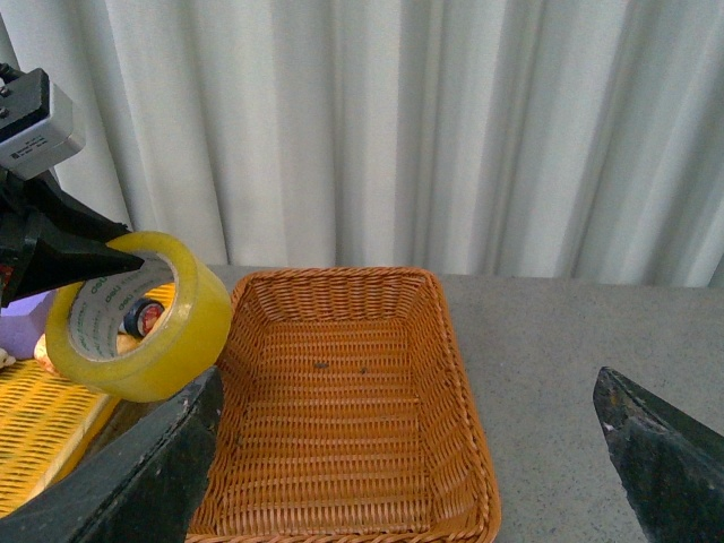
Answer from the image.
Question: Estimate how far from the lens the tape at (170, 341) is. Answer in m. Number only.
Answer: 0.276

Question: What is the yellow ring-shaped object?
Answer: It is a roll of tape.

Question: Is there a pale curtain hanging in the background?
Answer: Yes, a pale curtain hangs across the background.

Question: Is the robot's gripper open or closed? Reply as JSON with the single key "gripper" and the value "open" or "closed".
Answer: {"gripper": "open"}

